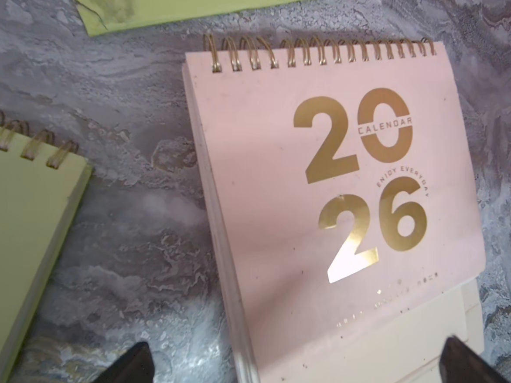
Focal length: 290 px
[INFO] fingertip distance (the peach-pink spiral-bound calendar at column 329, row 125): 9.1 cm
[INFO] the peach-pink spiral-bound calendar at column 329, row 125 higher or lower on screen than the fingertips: higher
